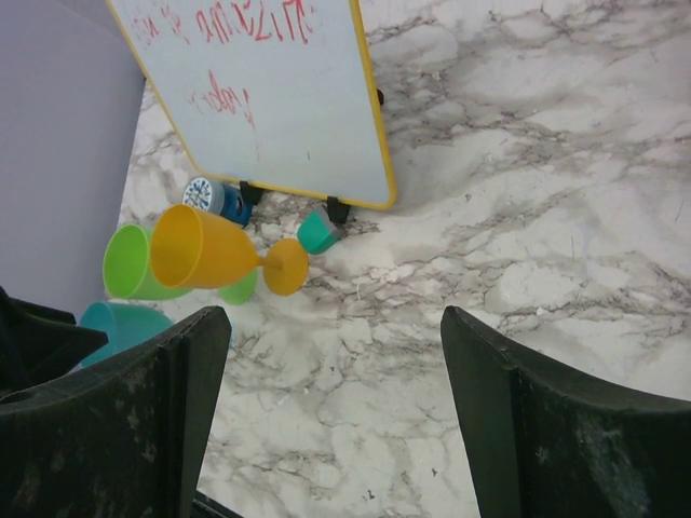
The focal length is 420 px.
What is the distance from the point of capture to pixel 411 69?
495 millimetres

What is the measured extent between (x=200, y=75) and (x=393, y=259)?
305 mm

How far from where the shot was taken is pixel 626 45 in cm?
38.0

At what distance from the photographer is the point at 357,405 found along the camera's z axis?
0.469 meters

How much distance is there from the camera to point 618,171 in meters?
0.370

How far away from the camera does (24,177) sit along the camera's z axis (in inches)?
27.27

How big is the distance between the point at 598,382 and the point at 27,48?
0.914 m

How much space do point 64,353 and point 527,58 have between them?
0.519m

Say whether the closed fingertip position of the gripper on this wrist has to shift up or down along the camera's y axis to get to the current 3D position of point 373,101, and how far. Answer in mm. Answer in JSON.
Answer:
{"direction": "up", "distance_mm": 159}

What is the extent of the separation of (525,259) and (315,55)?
0.878ft

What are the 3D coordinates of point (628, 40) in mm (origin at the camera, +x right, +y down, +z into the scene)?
(255, -202, 381)

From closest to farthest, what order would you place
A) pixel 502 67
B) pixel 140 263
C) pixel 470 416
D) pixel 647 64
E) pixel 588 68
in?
pixel 470 416, pixel 647 64, pixel 588 68, pixel 502 67, pixel 140 263

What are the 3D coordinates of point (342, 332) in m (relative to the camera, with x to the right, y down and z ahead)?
(-0.007, 0.082, 0.492)

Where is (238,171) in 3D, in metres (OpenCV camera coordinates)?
(-0.148, -0.122, 0.565)

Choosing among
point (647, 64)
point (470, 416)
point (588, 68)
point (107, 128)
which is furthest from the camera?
point (107, 128)

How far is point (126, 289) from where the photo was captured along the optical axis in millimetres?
470

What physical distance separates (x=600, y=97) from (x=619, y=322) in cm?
20.5

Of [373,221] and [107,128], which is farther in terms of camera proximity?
[107,128]

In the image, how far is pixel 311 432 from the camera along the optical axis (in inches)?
19.49

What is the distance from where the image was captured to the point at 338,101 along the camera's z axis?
0.391 metres

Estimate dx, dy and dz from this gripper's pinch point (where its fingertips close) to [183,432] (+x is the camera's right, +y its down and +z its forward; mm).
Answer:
(-37, 25, -41)

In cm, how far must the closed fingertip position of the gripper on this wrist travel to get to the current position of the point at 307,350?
37.9

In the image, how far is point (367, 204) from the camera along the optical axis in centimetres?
46.1

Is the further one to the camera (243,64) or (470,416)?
(243,64)

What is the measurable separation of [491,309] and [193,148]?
452mm

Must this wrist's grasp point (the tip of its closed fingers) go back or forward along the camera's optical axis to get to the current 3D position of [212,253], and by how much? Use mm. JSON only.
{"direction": "forward", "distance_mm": 254}

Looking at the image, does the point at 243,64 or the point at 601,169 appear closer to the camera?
the point at 601,169
